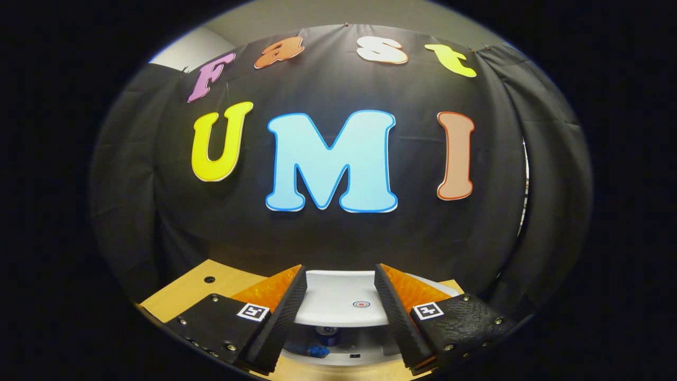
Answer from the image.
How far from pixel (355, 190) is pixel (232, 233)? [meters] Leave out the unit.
0.455
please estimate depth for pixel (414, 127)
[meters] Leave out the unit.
0.388
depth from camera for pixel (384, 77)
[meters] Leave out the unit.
0.373
